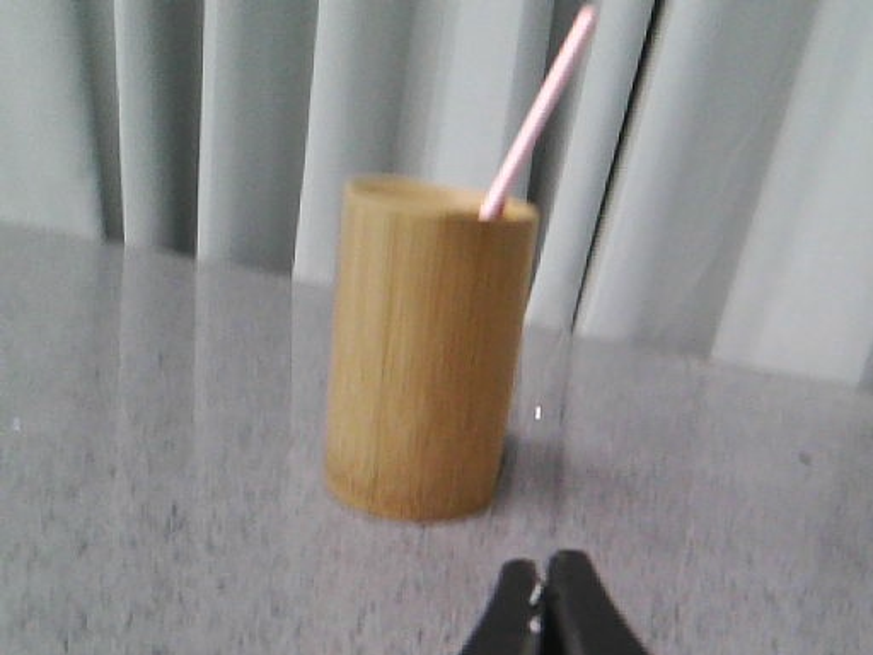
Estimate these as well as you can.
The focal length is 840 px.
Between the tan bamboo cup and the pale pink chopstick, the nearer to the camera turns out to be the tan bamboo cup.
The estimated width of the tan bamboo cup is 7.4cm.
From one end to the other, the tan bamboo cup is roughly 14.8cm.
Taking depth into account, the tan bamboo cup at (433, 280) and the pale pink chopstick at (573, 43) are 14.3cm apart.
